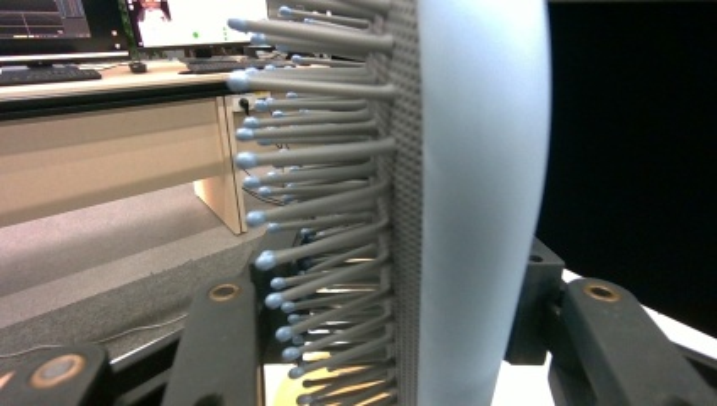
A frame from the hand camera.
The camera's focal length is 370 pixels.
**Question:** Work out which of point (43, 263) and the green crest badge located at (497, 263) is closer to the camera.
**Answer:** I can't find the green crest badge in this picture.

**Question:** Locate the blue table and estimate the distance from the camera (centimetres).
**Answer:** This photo doesn't show any blue table.

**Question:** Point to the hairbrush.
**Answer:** (474, 195)

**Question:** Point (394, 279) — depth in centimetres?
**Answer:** about 7.0 cm

